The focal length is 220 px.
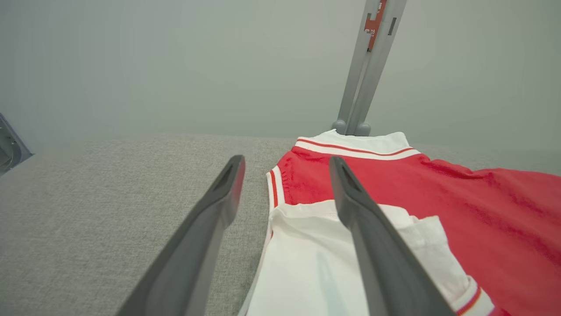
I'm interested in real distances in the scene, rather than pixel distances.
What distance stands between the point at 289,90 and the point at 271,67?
0.073 metres

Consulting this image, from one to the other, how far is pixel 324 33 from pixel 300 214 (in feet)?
1.422

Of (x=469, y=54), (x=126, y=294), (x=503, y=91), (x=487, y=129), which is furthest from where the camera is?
(x=487, y=129)

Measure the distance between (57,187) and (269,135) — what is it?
473mm

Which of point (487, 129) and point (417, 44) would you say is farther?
point (487, 129)

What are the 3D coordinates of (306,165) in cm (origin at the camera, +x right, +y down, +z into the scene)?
(2.8, 1.5, 23.4)

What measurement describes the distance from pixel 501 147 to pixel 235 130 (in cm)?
83.3

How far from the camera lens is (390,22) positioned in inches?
17.64

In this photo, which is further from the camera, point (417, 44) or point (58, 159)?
point (417, 44)

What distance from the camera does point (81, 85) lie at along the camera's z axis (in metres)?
0.525

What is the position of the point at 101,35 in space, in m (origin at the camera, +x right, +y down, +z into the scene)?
(-0.398, -0.257, 0.458)

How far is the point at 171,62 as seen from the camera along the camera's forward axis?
0.500 metres

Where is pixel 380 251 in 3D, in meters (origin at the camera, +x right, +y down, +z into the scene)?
(0.030, 0.030, 0.064)

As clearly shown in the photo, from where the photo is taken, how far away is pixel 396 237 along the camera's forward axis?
0.066m

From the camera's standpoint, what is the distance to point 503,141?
2.091ft

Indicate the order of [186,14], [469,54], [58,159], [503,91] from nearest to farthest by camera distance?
[58,159], [186,14], [469,54], [503,91]

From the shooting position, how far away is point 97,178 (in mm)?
218

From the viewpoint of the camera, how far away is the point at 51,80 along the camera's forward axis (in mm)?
514

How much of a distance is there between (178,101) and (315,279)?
0.555 m

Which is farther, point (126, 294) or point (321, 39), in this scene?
point (321, 39)

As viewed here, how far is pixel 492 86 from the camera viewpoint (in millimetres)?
529

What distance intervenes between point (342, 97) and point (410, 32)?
0.651ft

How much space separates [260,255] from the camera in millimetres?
160
